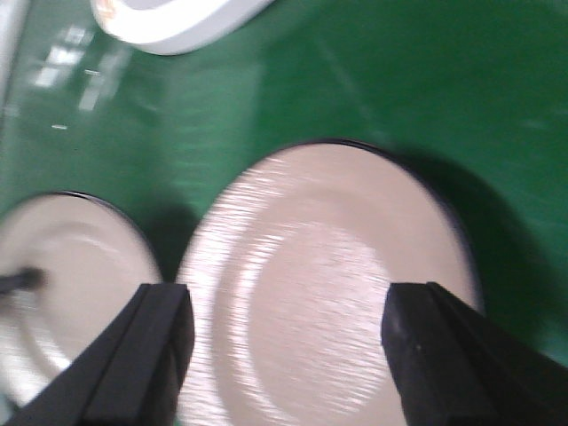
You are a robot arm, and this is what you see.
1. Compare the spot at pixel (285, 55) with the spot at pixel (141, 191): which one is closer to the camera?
spot at pixel (285, 55)
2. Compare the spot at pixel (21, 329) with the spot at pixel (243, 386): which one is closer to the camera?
spot at pixel (243, 386)
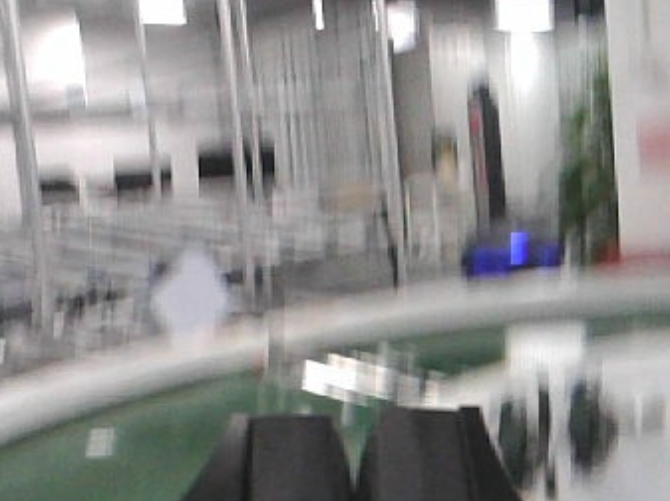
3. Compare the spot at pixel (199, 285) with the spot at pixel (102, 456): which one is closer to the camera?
spot at pixel (102, 456)
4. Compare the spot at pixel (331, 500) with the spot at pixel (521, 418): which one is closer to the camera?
spot at pixel (331, 500)
